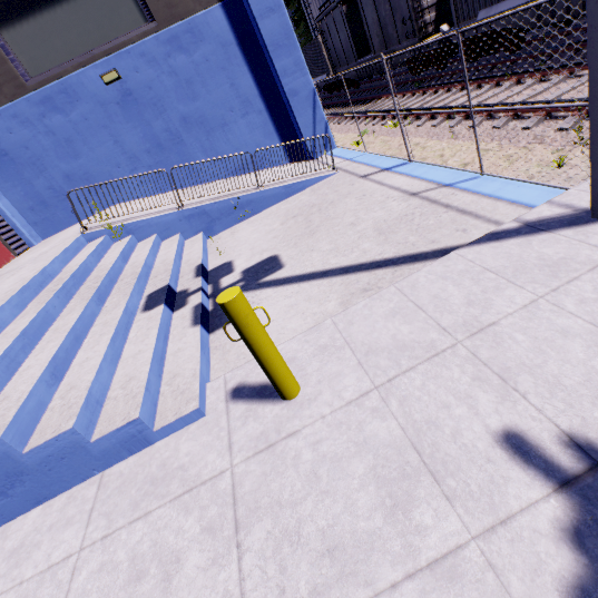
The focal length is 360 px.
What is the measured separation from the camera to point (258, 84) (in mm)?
11086

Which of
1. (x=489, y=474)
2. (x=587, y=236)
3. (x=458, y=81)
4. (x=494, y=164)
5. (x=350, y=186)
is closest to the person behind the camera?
(x=489, y=474)

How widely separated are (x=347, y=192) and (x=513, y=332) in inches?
221

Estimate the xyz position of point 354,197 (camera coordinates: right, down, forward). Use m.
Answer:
(1.17, -2.13, 7.31)

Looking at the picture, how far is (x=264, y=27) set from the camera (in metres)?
10.1

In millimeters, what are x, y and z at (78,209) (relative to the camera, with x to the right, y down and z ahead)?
(-7042, -2887, 11534)

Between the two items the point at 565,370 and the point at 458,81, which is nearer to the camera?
the point at 565,370

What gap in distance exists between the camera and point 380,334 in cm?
354

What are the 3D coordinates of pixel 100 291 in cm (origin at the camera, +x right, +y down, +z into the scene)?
(-333, -15, 611)

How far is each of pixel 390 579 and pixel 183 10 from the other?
13073 mm

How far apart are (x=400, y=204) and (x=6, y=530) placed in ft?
21.3

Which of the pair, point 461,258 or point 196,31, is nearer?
point 461,258

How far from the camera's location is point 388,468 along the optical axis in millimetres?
2461

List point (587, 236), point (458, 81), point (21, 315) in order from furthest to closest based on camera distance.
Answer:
point (458, 81)
point (21, 315)
point (587, 236)

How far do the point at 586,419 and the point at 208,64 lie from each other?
1235cm

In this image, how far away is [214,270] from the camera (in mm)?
7323

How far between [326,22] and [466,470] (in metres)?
26.2

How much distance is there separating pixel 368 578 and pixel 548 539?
0.96 meters

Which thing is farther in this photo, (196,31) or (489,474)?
(196,31)

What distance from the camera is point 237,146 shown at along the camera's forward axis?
1175 cm

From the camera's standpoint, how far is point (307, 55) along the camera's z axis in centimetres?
2798

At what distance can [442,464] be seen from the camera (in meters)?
2.32

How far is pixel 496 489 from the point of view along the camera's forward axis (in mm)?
2088
